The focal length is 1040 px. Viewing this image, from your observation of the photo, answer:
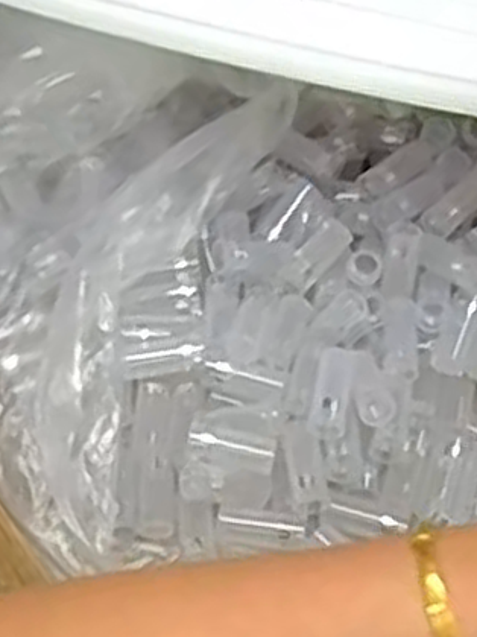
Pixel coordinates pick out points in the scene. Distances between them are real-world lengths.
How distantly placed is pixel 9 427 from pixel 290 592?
211mm

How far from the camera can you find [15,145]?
521 mm

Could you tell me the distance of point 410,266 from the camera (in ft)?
1.731

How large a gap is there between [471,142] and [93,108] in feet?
0.673

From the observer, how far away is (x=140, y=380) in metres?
0.511

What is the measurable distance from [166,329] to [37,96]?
0.418 feet

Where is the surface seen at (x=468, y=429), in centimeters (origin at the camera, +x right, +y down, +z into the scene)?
(11.1, 5.4, 49.9)

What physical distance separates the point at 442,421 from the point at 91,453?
170mm

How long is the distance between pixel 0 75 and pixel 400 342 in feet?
0.759

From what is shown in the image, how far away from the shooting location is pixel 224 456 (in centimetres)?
48.1

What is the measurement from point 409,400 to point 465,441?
33 mm

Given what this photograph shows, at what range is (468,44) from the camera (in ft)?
1.528

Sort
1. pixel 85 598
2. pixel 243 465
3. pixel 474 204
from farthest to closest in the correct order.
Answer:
pixel 474 204 → pixel 243 465 → pixel 85 598

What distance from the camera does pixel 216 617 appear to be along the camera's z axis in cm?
32.1

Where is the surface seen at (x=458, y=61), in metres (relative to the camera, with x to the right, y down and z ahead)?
(0.096, -0.112, 0.456)

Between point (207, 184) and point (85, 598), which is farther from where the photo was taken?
point (207, 184)

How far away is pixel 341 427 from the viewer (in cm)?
48.0

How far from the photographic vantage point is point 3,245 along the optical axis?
0.556 meters

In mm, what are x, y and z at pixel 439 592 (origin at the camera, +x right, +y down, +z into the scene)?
(64, 86, 327)

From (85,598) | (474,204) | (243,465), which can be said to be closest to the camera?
(85,598)

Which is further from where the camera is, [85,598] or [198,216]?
[198,216]

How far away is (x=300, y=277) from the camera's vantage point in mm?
522

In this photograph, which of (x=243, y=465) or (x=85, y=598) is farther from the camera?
(x=243, y=465)
